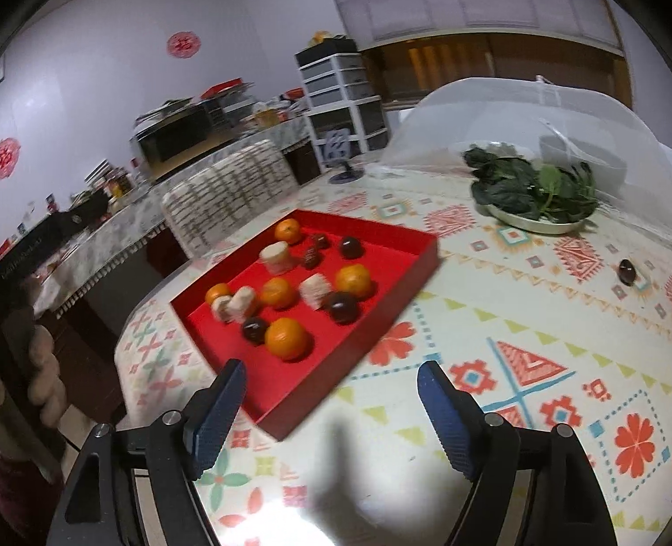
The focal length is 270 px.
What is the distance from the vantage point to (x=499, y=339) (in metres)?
0.183

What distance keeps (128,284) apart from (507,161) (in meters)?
1.847

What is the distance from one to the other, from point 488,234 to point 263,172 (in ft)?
2.145

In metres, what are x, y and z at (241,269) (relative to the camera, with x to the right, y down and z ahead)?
(-0.132, -0.005, 0.362)

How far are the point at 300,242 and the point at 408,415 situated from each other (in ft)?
0.919

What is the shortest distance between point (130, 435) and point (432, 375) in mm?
113

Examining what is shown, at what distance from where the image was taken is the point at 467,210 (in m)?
0.347

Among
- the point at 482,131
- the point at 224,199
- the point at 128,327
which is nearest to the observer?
the point at 128,327

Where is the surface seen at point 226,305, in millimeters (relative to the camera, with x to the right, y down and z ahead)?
(-118, 34, 275)

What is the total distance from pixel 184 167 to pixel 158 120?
0.296 metres

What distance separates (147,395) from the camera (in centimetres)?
22.7

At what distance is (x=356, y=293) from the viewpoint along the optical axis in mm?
248

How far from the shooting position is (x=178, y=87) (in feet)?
4.093

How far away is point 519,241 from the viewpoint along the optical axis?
0.879 ft

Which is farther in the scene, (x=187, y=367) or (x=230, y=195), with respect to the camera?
(x=230, y=195)

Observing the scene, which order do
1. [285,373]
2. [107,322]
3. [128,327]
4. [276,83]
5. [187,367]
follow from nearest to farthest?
[285,373] → [187,367] → [128,327] → [107,322] → [276,83]

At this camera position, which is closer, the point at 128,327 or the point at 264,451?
the point at 264,451

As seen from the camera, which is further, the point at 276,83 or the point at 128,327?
the point at 276,83

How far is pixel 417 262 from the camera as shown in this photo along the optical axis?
0.772 ft

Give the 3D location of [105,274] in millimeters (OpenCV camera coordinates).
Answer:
(-1034, -15, 888)

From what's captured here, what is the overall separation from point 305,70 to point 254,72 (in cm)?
62.7

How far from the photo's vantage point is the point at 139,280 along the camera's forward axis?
54.01 inches

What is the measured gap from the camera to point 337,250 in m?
0.340
